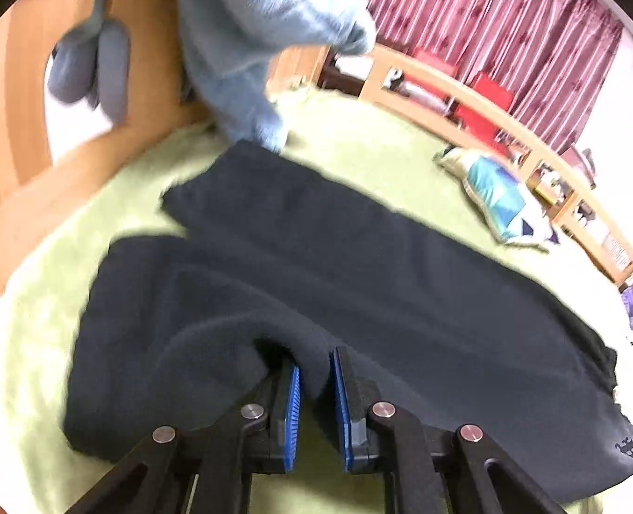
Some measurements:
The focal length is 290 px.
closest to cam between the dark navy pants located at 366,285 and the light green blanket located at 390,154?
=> The dark navy pants
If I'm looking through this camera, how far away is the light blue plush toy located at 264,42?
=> Approximately 27.9 cm
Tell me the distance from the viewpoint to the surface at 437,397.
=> Approximately 21.9 cm
